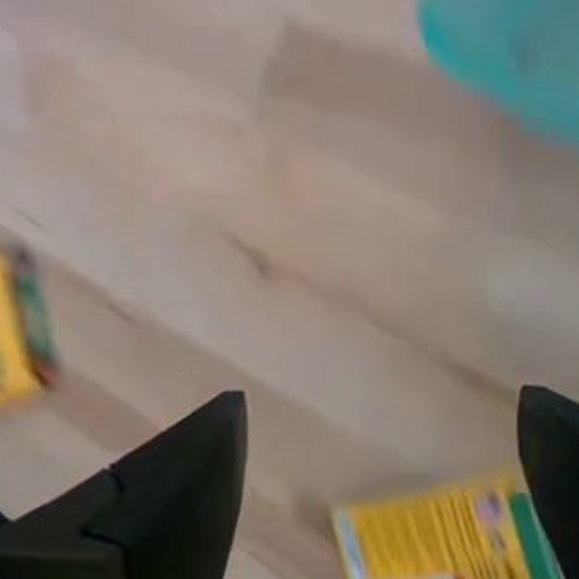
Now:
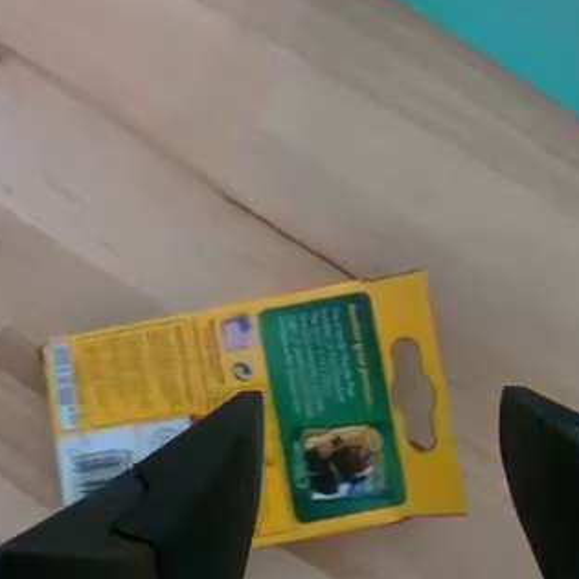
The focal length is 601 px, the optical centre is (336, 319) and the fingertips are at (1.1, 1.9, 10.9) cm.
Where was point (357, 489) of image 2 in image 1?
out of view
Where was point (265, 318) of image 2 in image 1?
[514, 501]
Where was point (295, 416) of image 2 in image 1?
out of view
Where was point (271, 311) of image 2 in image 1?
[517, 490]
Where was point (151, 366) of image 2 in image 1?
[418, 533]
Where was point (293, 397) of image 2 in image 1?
[545, 568]
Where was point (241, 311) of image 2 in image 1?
[490, 491]
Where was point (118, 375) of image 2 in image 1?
[393, 541]
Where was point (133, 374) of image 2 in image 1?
[404, 539]
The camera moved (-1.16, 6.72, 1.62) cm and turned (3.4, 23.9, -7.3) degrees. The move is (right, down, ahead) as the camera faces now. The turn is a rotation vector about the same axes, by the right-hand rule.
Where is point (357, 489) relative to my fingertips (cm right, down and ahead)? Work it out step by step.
Same point in image 1: out of view, so can't triangulate
Estimated depth: about 16.6 cm
Right of the camera = (x - centre x) * depth / focal length = (357 - 336) * 16.6 / 601 = 0.6 cm
Down from the camera = (y - centre y) * depth / focal length = (489 - 319) * 16.6 / 601 = 4.7 cm
Offset = (right, down, depth) - fingertips = (0.6, 4.7, 16.6) - (1.1, 1.9, 10.9) = (-0.5, 2.8, 5.7) cm
Between the fingers? no
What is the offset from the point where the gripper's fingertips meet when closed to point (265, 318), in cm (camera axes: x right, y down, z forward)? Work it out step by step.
Same point in image 1: (514, 501)
Lens distortion: small
Corrected for the turn = (514, 501) rotated by (-3.4, -23.9, 7.3) degrees = (233, 541)
Shift in y = 541 - 318 = 223 px
Pixels from centre = 541 - 319 = 222 px
Depth = (focal length * move down - pixels from centre * move ahead) / shift = (601 * 6.72 - 222 * 1.62) / 223 = (4038.72 - 359.64) / 223 = 3679.08 / 223 = 16.5 cm
Right of the camera = (x - centre x) * depth / focal length = (265 - 336) * 16.5 / 601 = -1.9 cm
Down from the camera = (y - centre y) * depth / focal length = (318 - 319) * 16.5 / 601 = 0.0 cm
Offset = (right, down, depth) - fingertips = (-1.9, 0.0, 16.5) - (1.1, 1.9, 10.9) = (-3.0, -1.9, 5.6) cm
Between the fingers? no
